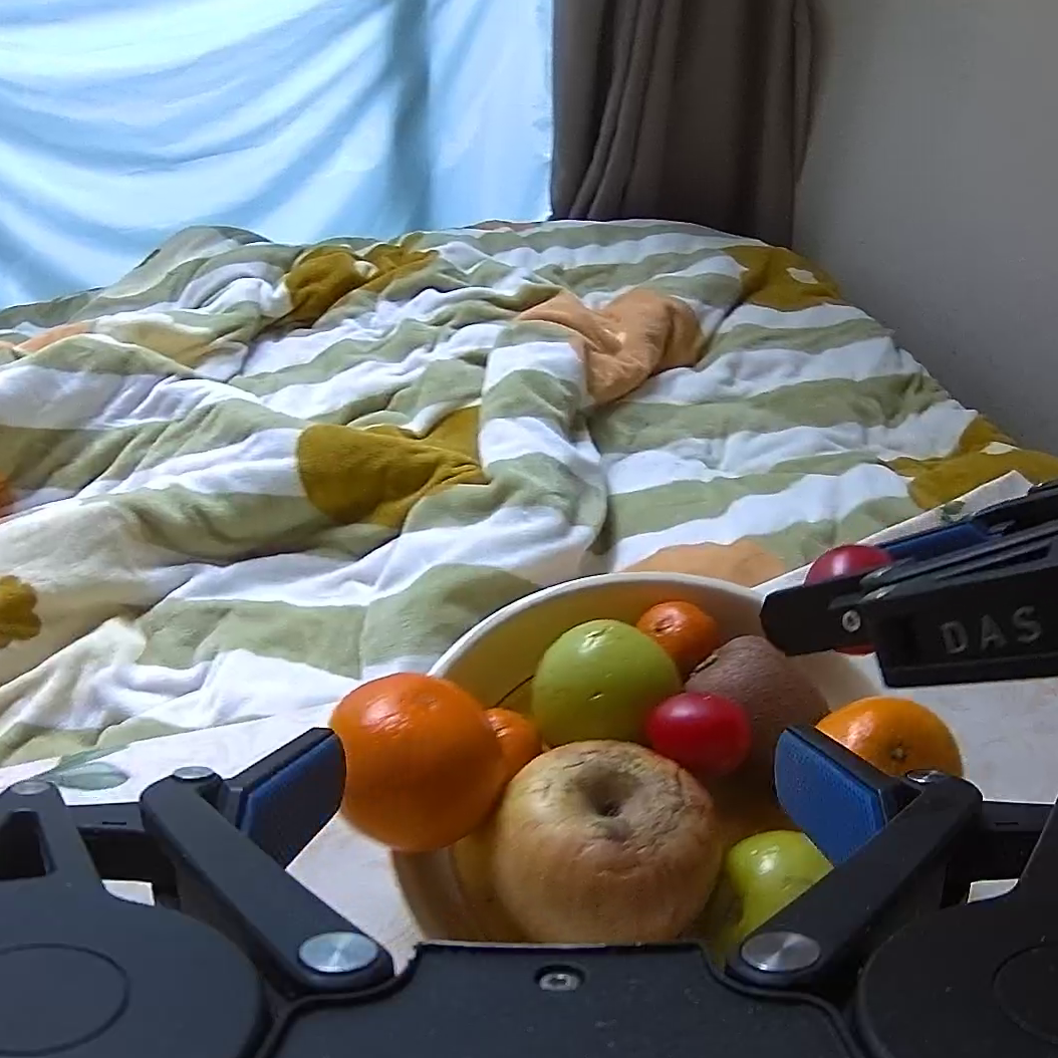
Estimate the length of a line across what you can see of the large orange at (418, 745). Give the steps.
Real size ~ 5.2 cm
Opposite edges: (408, 674), (434, 849)
Size in pixels = sqrt((434 - 408)**2 + (849 - 674)**2) = 177 px
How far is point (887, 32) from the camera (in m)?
0.830
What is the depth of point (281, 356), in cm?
84.0
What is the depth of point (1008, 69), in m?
0.669
